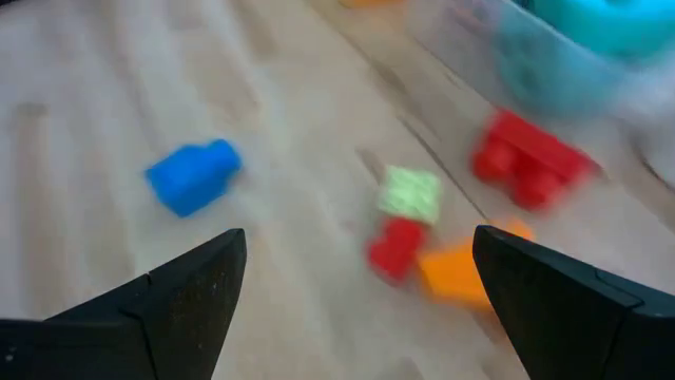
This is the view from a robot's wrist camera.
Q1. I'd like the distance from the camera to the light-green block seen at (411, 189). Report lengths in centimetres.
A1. 21.6 cm

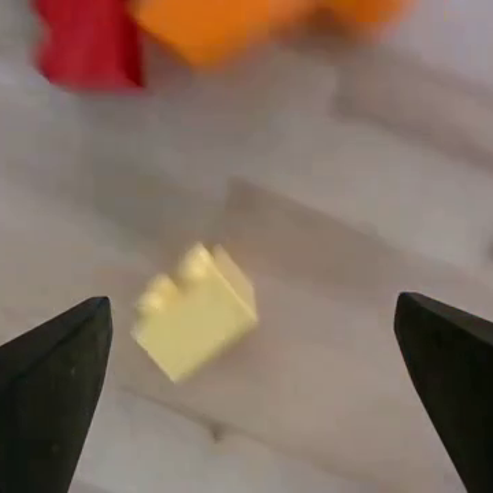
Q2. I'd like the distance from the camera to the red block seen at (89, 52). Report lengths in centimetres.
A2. 11.1 cm

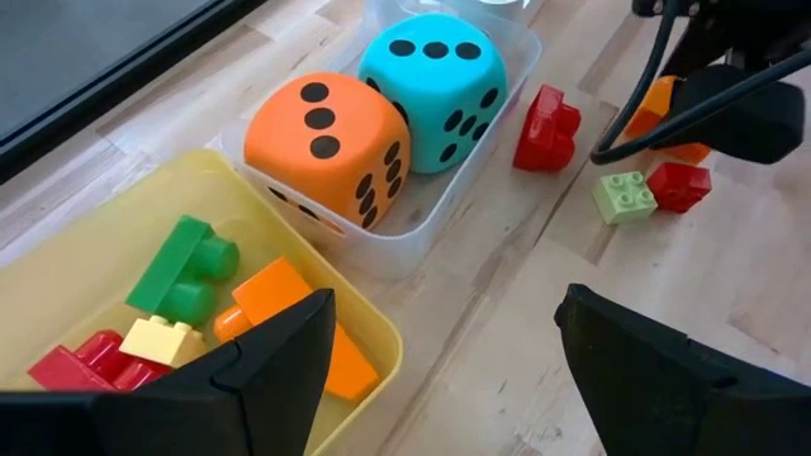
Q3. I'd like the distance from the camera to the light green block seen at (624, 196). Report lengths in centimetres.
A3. 29.4 cm

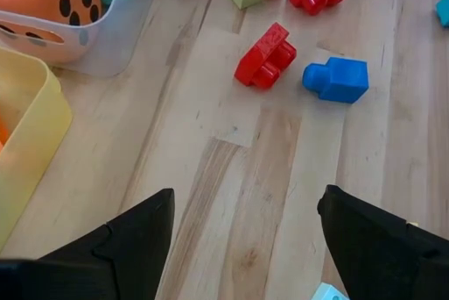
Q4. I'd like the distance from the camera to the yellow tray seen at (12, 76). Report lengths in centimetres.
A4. 26.3 cm

